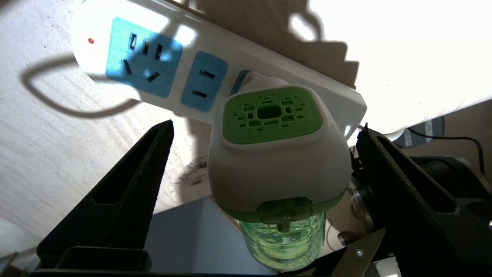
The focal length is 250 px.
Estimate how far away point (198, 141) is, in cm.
20.3
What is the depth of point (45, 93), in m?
0.17
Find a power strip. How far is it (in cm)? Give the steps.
Location: (164, 59)
Edge pixels: (201, 121), (229, 31)
Size in the image = √((229 - 201)² + (121 - 31)²) = 94 px
Actual size ≈ 5.5 cm
Distance = focal length × actual size / size in the image = 250 × 5.5 / 94 = 14.6 cm
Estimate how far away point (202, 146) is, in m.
0.21
